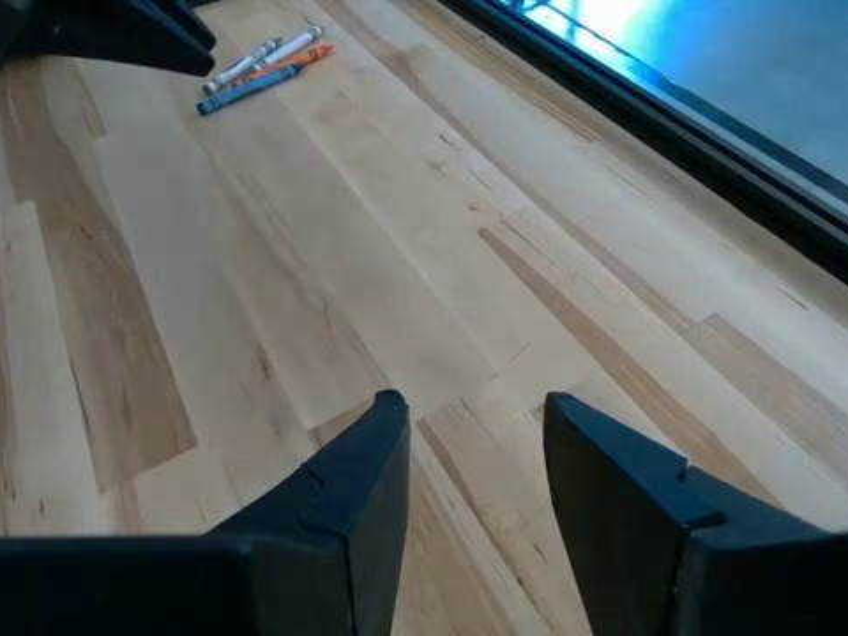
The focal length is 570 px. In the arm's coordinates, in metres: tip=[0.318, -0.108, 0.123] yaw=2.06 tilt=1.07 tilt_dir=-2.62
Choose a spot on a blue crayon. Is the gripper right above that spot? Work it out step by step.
Blue crayon: pixel (227, 98)
Spot straight below the gripper: (481, 604)
Gap right in the image: about -0.172 m
Gap up in the image: about 0.342 m
Image right, in the arm's axes = (cos(yaw), sin(yaw)) = (cos(2.06), sin(2.06)) = (-0.470, 0.883)
Image up, in the arm's axes = (-sin(yaw), cos(yaw)) = (-0.883, -0.470)
Move = gap right * image right + gap up * image up = -0.172 * (-0.470, 0.883) + 0.342 * (-0.883, -0.470) = (-0.221, -0.313) m
Goal = tip + move = (0.318, -0.108) + (-0.221, -0.313) = (0.097, -0.421) m
Length of the move = sqrt((-0.221)^2 + (-0.313)^2) = 0.383 m
Lined up (within 0.02 m)? 0.383 >= 0.02, so no
